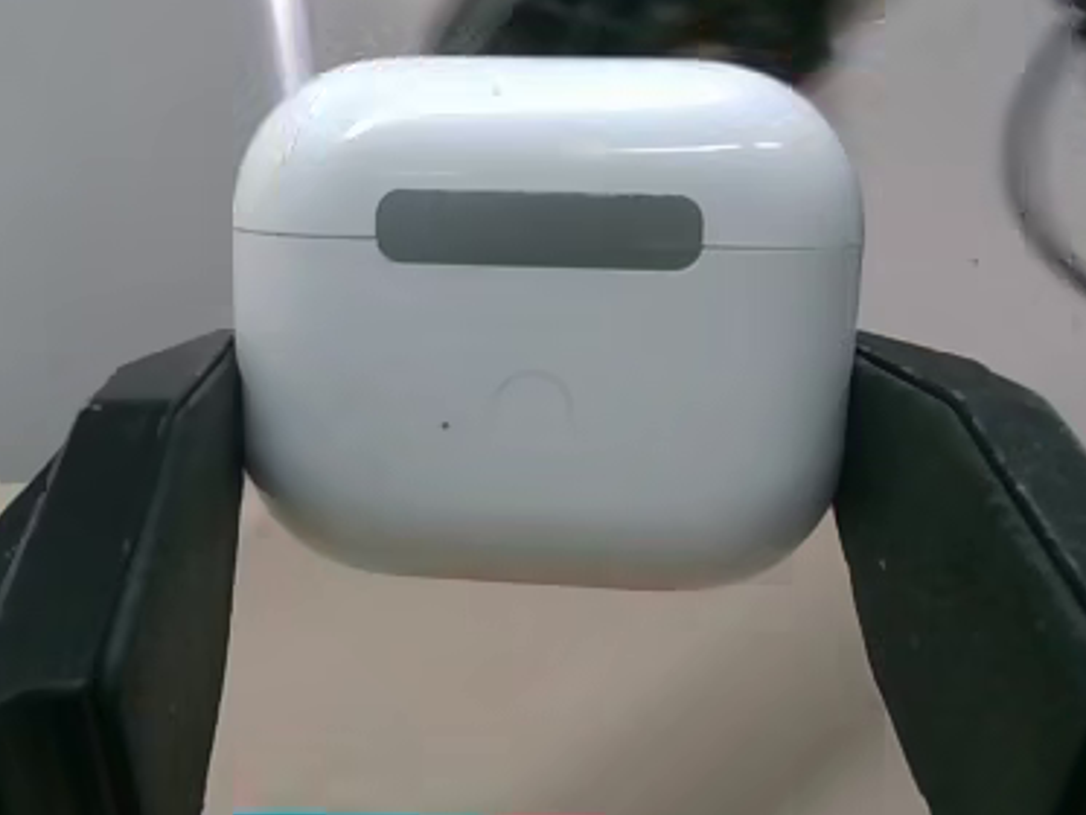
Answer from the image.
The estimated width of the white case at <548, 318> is 4.9cm.
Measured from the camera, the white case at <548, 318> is 8.9cm away.
